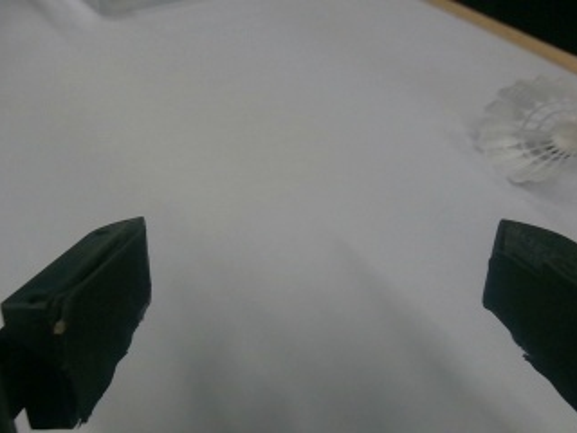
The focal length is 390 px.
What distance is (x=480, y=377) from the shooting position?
16.6 cm

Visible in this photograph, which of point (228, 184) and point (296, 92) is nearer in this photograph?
point (228, 184)

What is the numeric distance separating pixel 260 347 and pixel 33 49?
0.897ft

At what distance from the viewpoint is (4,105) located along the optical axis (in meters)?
0.236

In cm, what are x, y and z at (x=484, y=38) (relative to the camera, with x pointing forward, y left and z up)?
(38.0, -18.8, 17.1)

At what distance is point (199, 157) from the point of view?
228 mm

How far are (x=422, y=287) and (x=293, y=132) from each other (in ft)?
0.409

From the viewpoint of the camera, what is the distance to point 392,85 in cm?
30.6

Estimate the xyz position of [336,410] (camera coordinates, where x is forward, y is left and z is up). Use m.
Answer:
(0.150, -0.018, -0.074)

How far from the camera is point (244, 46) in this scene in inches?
12.48

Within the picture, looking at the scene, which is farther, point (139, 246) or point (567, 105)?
point (567, 105)

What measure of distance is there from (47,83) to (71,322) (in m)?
0.252

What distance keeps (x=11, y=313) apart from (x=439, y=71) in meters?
0.345

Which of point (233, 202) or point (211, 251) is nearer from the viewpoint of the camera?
point (211, 251)

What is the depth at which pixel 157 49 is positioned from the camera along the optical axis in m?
0.297

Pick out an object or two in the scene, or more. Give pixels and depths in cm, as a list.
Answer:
- shuttlecock (538,128): 25.6 cm

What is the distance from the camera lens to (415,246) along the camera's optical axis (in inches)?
8.12

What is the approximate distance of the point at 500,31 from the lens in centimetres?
39.9
